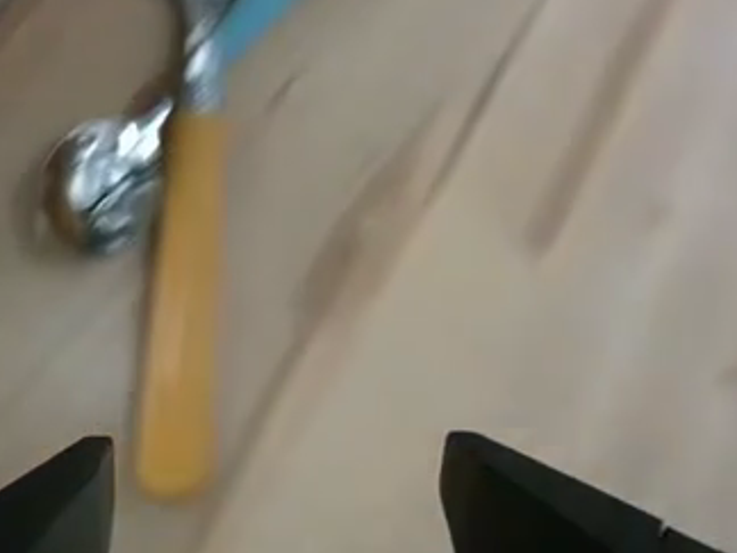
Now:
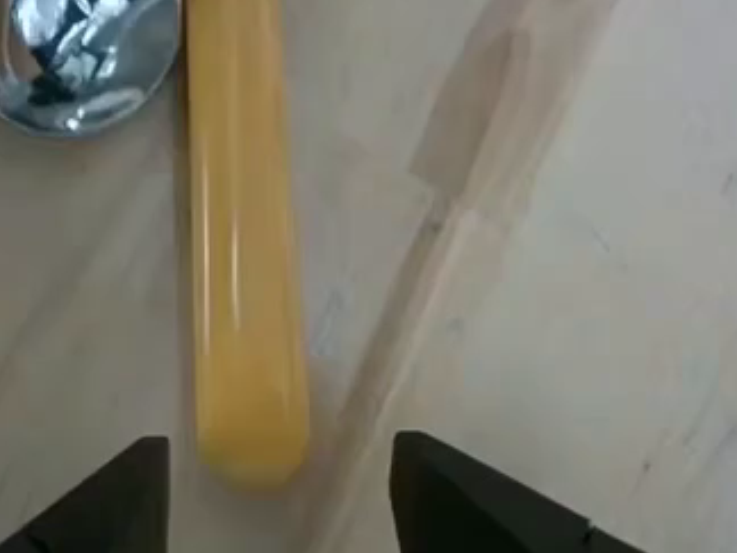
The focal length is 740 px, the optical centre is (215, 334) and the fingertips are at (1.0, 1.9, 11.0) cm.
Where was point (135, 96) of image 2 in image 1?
[127, 241]
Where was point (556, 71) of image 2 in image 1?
[383, 255]
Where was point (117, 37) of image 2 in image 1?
[127, 205]
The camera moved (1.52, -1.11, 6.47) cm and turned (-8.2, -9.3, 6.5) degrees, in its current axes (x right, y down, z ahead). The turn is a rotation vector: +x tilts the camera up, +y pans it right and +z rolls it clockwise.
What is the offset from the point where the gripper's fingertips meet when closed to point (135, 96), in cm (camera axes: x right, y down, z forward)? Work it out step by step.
Match in image 1: (127, 241)
Lens distortion: small
With the camera's turn undone = (127, 241) rotated by (8.2, 9.3, -6.5) degrees = (230, 136)
Shift in x = 230 - 135 = 95 px
Pixels from centre = 230 - 215 = 15 px
Depth = (focal length × move right - pixels from centre × move ahead) / shift = (740 × 1.52 - 15 × 6.47) / 95 = (1124.8 - 97.05) / 95 = 1027.75 / 95 = 10.8 cm
Right of the camera = (x - centre x) × depth / focal length = (135 - 215) × 10.8 / 740 = -1.2 cm
Down from the camera = (y - centre y) × depth / focal length = (96 - 334) × 10.8 / 740 = -3.5 cm
From the fingertips = (right, down, depth) - fingertips = (-1.2, -3.5, 10.8) - (1.0, 1.9, 11.0) = (-2.2, -5.4, -0.2) cm
Would closing now pinch that exact spot? no
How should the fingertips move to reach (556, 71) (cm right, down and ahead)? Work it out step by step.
Match in image 1: (383, 255)
Lens distortion: too large to triangulate
Depth by eye ≈ 13.2 cm
Right of the camera = (x - centre x) × depth / focal length = (556 - 215) × 13.2 / 740 = 6.1 cm
Down from the camera = (y - centre y) × depth / focal length = (71 - 334) × 13.2 / 740 = -4.7 cm
From the fingertips = (right, down, depth) - fingertips = (6.1, -4.7, 13.2) - (1.0, 1.9, 11.0) = (5.1, -6.6, 2.2) cm
Would closing now pinch that exact spot? no
